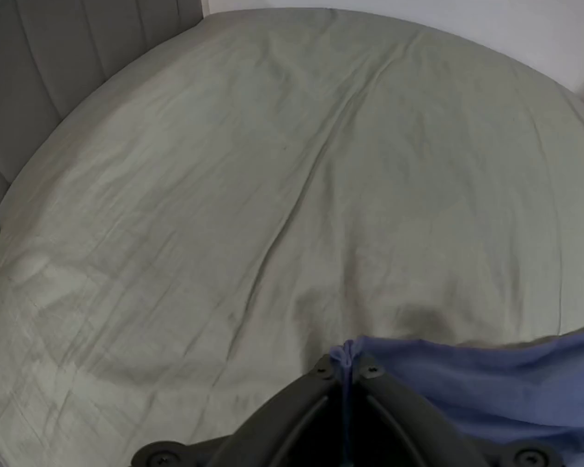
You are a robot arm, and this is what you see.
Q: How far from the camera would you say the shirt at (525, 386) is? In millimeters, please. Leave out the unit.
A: 113
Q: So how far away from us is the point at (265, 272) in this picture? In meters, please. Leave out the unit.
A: 0.179
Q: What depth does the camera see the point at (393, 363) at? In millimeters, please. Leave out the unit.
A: 142
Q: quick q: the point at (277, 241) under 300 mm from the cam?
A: Yes
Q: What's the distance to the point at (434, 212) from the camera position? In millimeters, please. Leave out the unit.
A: 195
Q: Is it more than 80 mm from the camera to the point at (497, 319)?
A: Yes
